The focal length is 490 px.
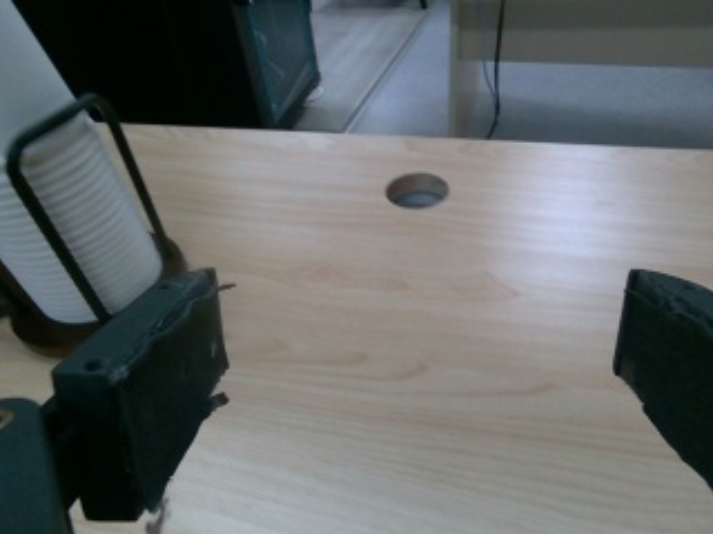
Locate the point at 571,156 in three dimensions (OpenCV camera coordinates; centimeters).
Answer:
(17.7, -9.1, 38.9)

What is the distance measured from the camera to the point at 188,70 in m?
1.38

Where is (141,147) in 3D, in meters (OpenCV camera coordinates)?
(-0.211, -0.118, 0.486)

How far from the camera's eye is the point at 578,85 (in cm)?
197.9

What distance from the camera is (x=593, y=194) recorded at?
1.148 ft

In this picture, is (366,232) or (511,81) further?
(511,81)

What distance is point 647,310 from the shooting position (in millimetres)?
80

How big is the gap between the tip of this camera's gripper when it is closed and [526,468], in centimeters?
14.3

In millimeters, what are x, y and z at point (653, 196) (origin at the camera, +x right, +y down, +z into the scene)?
(217, -51, 341)

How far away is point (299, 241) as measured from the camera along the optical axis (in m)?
0.35

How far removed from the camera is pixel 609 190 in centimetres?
35.2

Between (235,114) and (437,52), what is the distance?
50.61 inches

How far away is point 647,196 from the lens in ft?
1.12

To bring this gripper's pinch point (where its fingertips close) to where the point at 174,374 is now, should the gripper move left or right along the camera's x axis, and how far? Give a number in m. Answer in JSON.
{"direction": "left", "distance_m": 0.042}

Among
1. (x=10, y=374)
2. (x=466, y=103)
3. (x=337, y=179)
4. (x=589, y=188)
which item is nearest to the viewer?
(x=10, y=374)

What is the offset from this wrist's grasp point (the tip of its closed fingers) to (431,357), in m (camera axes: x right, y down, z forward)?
(0.026, 0.042, 0.149)

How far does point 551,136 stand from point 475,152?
1463 millimetres

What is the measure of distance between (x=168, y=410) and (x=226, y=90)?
62.87 inches

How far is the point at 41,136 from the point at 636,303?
0.808 ft

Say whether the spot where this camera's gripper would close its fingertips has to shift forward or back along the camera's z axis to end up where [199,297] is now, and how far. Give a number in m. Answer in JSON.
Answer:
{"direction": "back", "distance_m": 0.025}

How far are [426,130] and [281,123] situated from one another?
0.55 meters

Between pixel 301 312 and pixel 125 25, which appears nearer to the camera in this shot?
pixel 301 312

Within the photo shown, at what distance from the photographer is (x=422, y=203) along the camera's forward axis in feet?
1.21

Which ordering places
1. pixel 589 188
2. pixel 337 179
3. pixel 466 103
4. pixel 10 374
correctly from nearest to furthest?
pixel 10 374
pixel 589 188
pixel 337 179
pixel 466 103

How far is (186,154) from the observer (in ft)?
1.53

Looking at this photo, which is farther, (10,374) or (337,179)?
(337,179)

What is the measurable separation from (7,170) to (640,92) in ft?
7.23
